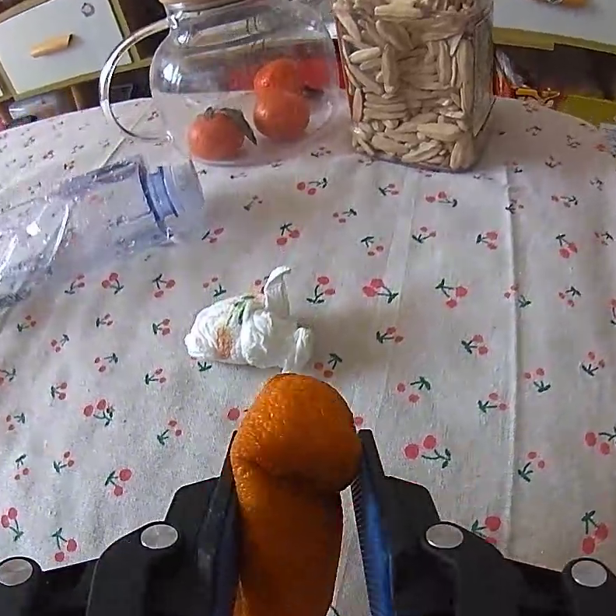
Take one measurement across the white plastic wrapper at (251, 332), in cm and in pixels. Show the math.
Physical size ≈ 5.1 cm
Edges: (189, 354), (292, 318)
Apparent size = √((292 - 189)² + (354 - 318)²) = 109 px
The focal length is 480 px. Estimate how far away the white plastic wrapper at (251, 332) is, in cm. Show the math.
Distance from the camera = focal length · physical size / apparent size = 480 · 5.1 / 109 = 22.5 cm
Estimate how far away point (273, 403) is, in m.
0.105
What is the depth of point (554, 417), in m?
0.186
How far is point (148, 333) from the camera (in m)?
0.250
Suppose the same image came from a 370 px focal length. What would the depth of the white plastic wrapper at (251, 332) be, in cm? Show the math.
Distance from the camera = focal length · physical size / apparent size = 370 · 5.1 / 109 = 17.3 cm
